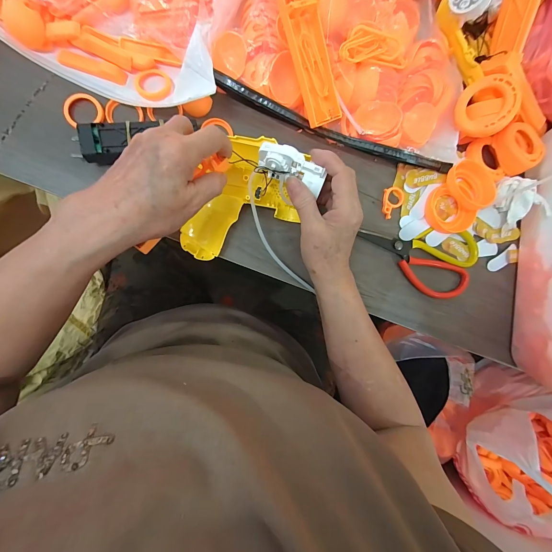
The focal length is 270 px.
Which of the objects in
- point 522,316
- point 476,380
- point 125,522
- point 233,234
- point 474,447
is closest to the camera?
point 125,522

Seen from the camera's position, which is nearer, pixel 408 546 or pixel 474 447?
pixel 408 546

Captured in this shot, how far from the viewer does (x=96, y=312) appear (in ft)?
1.515

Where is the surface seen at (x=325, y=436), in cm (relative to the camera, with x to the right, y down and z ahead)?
(3.5, 11.2, 19.1)

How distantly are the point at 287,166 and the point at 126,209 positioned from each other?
0.147m

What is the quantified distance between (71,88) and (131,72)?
61 mm

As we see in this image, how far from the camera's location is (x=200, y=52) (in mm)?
250

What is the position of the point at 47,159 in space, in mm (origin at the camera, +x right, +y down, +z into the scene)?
(-227, -116, 273)

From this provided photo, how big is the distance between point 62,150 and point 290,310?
38.7cm

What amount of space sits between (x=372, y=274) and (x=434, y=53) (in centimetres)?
25.0

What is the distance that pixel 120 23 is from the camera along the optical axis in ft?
0.898

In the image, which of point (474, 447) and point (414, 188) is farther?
point (474, 447)

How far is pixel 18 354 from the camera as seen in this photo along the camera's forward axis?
0.681 ft

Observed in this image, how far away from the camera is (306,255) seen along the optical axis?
0.891ft

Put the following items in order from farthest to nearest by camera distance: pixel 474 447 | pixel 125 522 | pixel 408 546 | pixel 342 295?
pixel 474 447, pixel 342 295, pixel 408 546, pixel 125 522

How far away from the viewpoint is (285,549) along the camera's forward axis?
13.1 cm

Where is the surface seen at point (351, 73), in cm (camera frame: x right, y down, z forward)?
(7.8, -20.8, 28.3)

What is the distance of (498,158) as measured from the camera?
33.6cm

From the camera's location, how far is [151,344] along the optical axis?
29.0 centimetres

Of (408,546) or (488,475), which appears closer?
(408,546)

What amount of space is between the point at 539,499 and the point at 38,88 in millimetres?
967

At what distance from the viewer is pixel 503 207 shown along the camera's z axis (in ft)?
1.139

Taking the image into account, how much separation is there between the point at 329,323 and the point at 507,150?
0.984 feet
